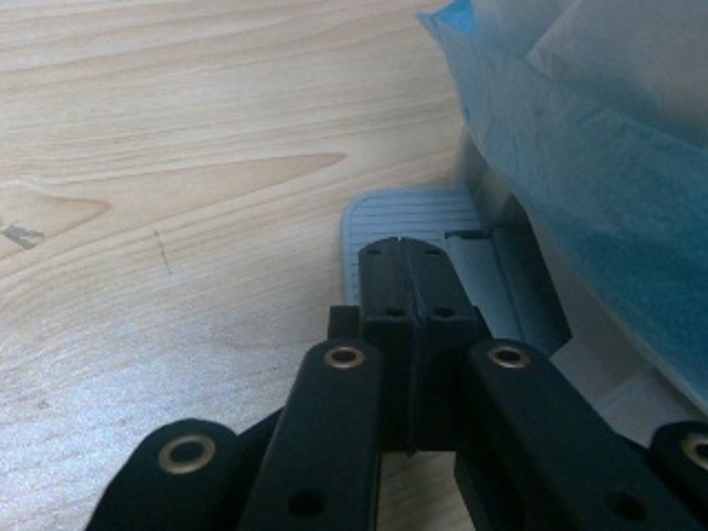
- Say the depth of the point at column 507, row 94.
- Depth: 9.0 cm.
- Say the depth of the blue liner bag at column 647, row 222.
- Depth: 6.0 cm.
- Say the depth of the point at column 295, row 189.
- Depth: 14.6 cm.
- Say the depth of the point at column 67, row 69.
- Depth: 16.2 cm.
